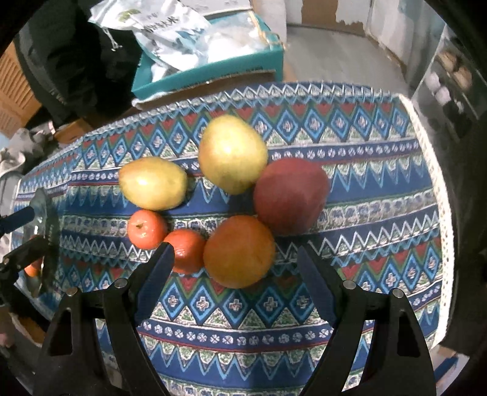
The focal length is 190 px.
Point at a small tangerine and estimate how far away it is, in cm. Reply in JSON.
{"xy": [188, 250], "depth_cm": 16.4}
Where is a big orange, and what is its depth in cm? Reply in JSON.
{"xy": [238, 251], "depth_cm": 13.9}
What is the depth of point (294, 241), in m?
0.19
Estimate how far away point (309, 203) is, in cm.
13.5
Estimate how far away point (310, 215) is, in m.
0.14
